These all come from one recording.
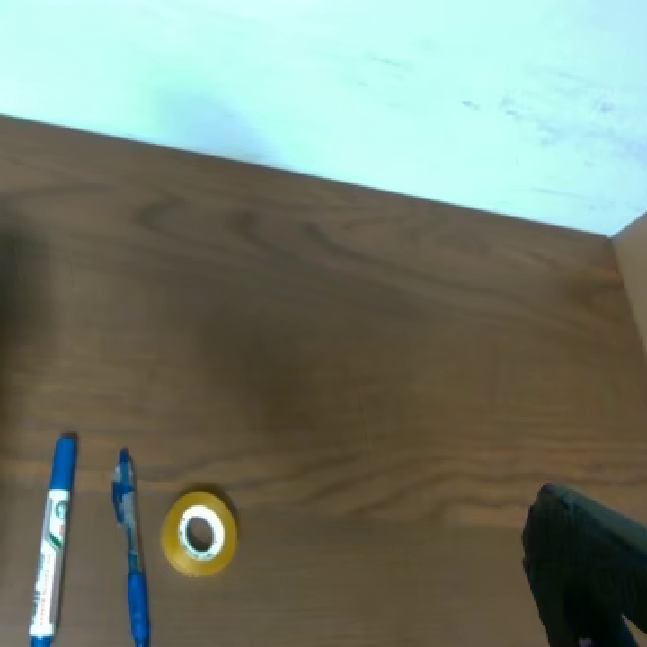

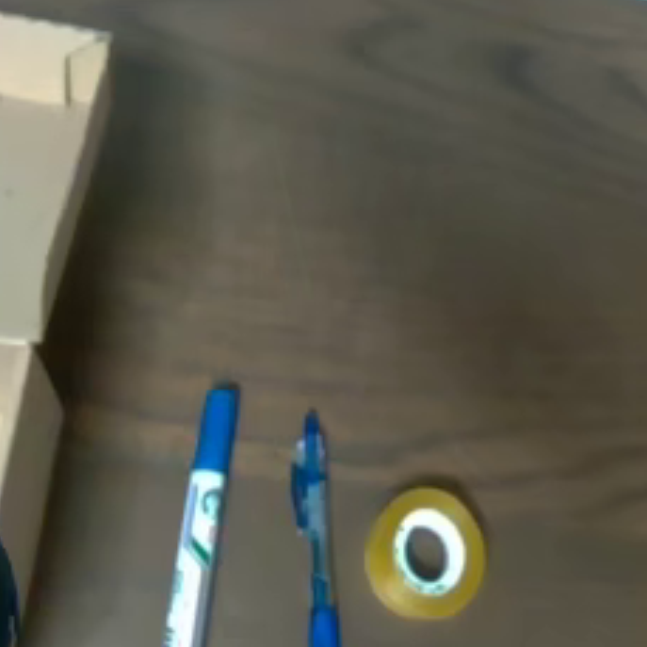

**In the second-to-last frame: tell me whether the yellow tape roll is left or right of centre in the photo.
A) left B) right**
A

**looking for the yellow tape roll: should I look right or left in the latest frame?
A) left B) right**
B

